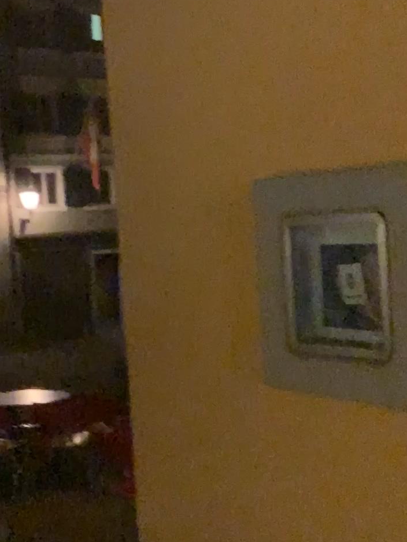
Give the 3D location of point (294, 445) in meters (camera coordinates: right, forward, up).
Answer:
(0.31, 3.13, -0.59)

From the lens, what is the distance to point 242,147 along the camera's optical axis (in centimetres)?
321

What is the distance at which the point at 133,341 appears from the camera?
384 centimetres

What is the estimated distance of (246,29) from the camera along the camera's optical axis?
10.3 feet

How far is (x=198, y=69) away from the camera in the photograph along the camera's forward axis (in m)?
3.37

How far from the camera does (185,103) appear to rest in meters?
3.45

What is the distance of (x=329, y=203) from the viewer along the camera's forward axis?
285cm

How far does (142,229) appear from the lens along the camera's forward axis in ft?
12.2

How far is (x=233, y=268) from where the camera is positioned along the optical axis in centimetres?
330

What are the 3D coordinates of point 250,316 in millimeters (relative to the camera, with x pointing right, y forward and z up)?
(166, 3243, -157)

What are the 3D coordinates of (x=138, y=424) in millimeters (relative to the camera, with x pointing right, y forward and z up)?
(-272, 3872, -639)

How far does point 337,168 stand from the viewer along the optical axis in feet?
9.34
